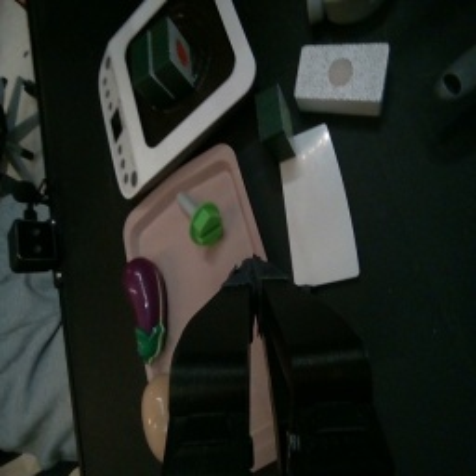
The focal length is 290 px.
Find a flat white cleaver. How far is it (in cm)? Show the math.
Pixel: (318, 201)
Opposite edges: (285, 210), (346, 201)
Apparent size = sqrt((346 - 285)**2 + (210 - 201)**2) = 62 px
True size ~ 5.2 cm
Depth = focal length * true size / apparent size = 290 * 5.2 / 62 = 24.3 cm
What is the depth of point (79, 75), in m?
0.431
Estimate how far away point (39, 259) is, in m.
0.384
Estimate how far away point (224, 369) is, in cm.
7.2
